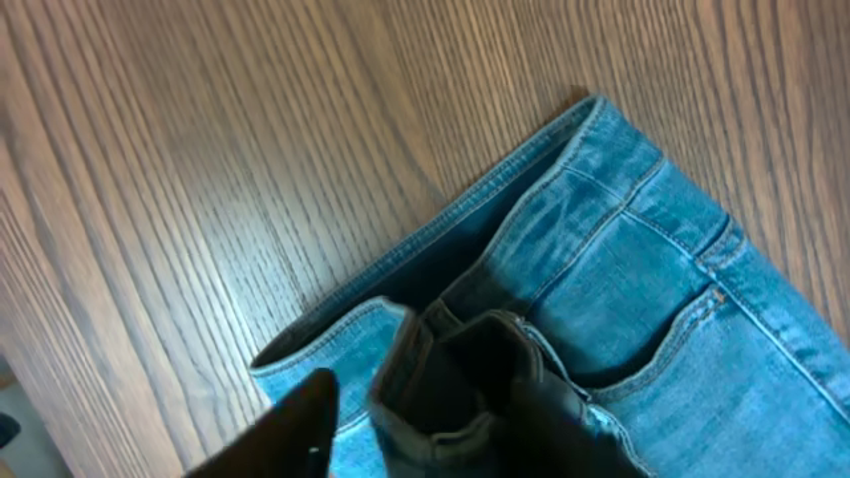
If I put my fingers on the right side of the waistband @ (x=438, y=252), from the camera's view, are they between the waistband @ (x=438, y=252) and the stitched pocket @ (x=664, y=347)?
yes

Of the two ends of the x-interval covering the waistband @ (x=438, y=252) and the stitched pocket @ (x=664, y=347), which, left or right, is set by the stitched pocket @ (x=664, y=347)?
right

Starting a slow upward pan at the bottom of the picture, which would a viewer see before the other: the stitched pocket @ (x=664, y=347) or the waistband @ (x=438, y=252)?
the stitched pocket

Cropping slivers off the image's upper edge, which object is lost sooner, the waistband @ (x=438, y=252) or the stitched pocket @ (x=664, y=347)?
the waistband

